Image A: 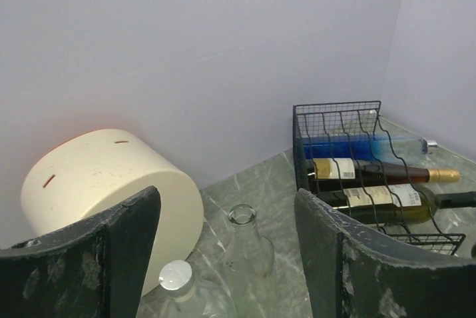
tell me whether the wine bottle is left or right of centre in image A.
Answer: right
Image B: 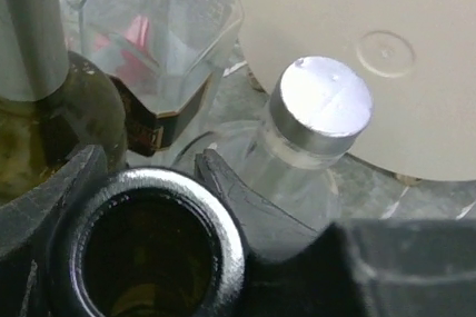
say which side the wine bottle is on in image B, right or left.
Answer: left
